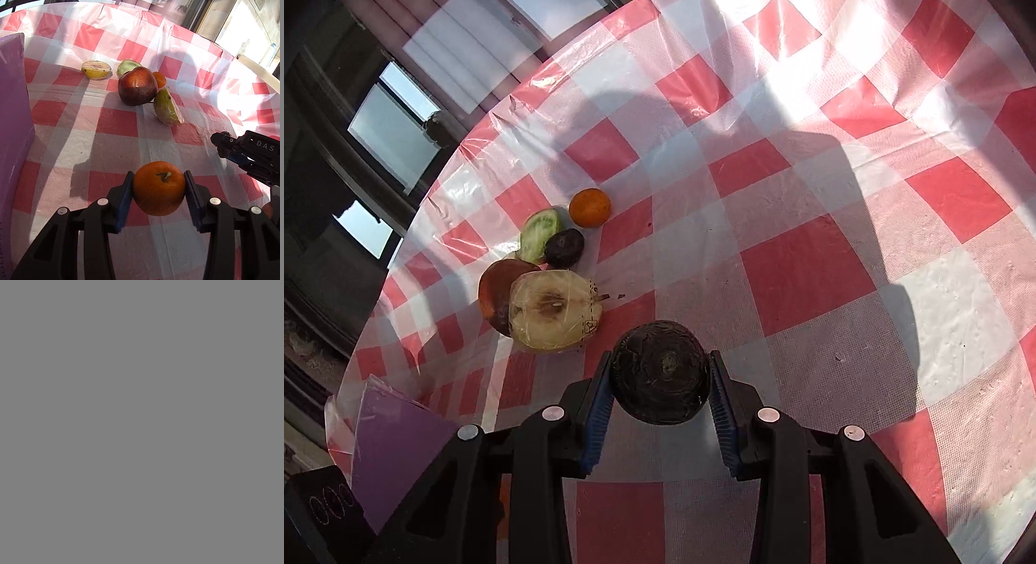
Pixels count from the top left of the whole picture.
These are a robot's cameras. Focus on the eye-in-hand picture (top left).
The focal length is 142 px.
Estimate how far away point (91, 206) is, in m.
0.068
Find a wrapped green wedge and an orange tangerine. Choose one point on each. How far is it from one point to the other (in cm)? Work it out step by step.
Wrapped green wedge: pixel (167, 108), depth ≈ 19.4 cm
Orange tangerine: pixel (159, 191), depth ≈ 8.9 cm
Difference in the image plane ≈ 7.8 cm
Depth difference = 19.4 − 8.9 = 10.5 cm
Distance = √(difference in the image plane² + depth difference²) = √(7.8² + 10.5²) = 13.1 cm
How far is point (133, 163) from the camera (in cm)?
15.7
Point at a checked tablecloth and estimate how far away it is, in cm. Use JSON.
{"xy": [119, 127], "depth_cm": 18.7}
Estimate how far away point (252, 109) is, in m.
0.377
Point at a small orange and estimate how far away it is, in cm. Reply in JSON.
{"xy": [160, 79], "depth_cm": 30.0}
